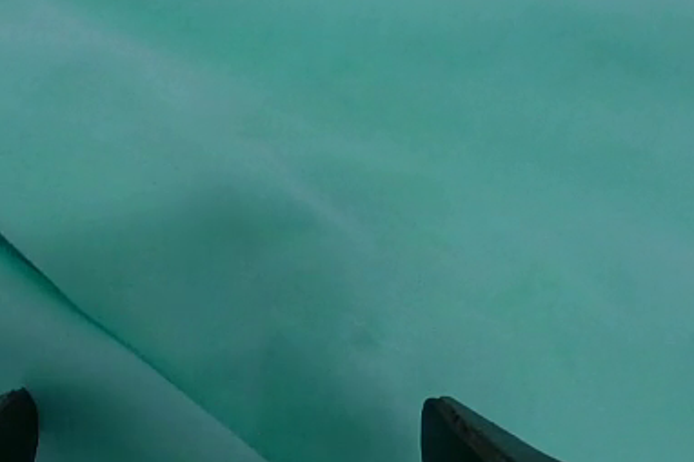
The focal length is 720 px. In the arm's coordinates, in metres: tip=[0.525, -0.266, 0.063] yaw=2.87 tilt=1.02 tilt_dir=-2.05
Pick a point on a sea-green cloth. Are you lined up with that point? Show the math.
Sea-green cloth: at (244, 213)
Going straight down, the gripper lands at: (213, 407)
Gap right in the picture ≈ 0.008 m
Gap up in the picture ≈ 0.047 m
Picture right, in the arm's axes = (cos(yaw), sin(yaw)) = (cos(2.87), sin(2.87)) = (-0.963, 0.268)
Picture up, in the arm's axes = (-sin(yaw), cos(yaw)) = (-0.268, -0.963)
Move = gap right × picture right + gap up × picture up = 0.008 × (-0.963, 0.268) + 0.047 × (-0.268, -0.963) = (-0.020, -0.043) m
Target = tip + move = (0.525, -0.266) + (-0.020, -0.043) = (0.505, -0.309) m
Distance to move = √((-0.020)² + (-0.043)²) = 0.047 m
Lined up (within 0.02 m)? 0.047 ≥ 0.02, so no
